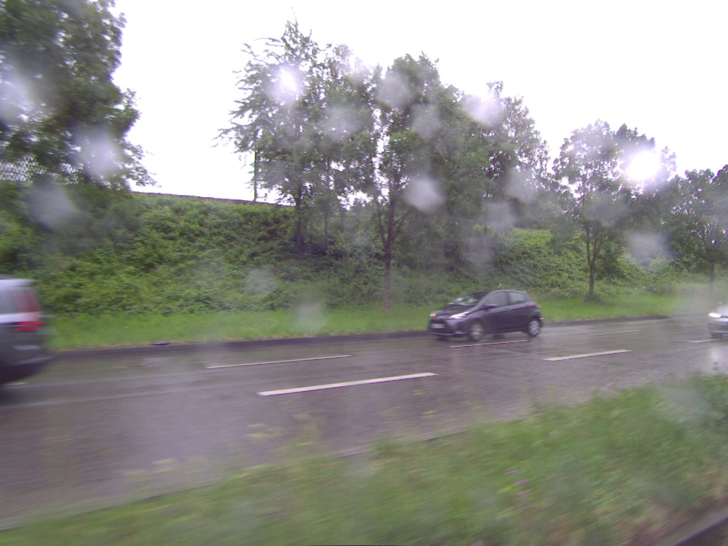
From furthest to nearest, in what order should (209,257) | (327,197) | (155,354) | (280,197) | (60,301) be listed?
(280,197), (209,257), (327,197), (155,354), (60,301)

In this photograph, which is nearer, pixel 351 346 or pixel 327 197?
pixel 351 346

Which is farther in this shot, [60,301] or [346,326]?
[346,326]

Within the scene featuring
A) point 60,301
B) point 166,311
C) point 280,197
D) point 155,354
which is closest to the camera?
point 60,301

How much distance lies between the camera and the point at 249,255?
23.7 metres

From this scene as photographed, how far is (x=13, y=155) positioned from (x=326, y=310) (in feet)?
35.6

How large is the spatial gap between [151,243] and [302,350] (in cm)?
1161

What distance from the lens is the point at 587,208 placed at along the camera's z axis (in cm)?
2377

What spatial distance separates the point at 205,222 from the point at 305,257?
5913 mm

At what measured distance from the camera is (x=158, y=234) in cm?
2119

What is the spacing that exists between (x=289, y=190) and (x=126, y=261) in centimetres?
857

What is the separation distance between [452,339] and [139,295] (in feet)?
39.3

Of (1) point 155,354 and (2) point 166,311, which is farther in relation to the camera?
(2) point 166,311

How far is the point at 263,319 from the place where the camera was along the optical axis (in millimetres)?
14883

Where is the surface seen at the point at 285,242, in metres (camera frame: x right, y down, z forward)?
(-4.57, -1.72, 25.92)

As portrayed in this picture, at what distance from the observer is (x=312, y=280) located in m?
23.1

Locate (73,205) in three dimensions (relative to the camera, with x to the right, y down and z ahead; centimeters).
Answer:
(-918, -204, 1409)

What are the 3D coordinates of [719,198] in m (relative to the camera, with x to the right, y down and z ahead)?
(25.46, -5.16, 32.43)

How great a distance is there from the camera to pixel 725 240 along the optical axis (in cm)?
3318

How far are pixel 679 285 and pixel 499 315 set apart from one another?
33.2 meters

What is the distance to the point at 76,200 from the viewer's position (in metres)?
13.1

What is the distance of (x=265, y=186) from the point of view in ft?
77.0

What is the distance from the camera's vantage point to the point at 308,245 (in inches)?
1006
